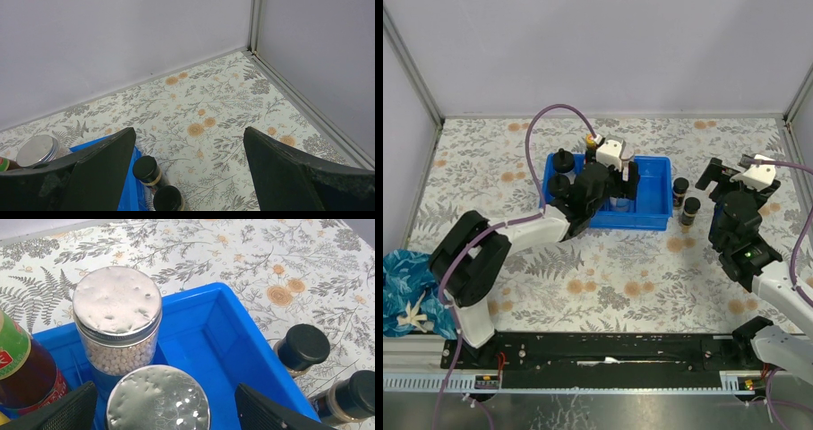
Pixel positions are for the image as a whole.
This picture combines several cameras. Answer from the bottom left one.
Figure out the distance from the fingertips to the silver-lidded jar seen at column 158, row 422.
2 centimeters.
